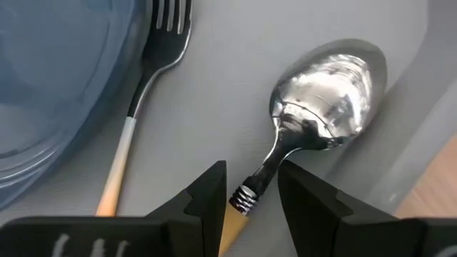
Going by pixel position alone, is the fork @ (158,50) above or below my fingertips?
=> above
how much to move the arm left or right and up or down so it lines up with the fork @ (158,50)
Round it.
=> left 5 centimeters and up 5 centimeters
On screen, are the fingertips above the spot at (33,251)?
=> yes
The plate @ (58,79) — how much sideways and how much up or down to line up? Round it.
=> left 11 centimeters and up 4 centimeters
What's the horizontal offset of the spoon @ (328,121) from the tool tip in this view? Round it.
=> right 3 centimeters
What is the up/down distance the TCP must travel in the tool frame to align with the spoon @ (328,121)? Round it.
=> up 3 centimeters
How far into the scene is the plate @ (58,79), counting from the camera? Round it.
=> around 13 centimeters
